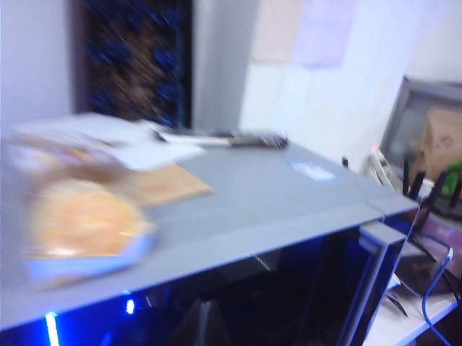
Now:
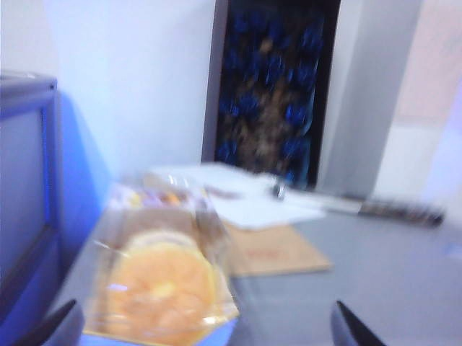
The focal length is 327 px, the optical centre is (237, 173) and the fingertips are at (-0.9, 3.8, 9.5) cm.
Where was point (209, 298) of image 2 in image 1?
[126, 223]
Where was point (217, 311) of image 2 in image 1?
[135, 231]
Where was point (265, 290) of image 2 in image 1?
[164, 213]
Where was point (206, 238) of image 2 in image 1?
[111, 183]
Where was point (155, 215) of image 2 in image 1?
[64, 169]
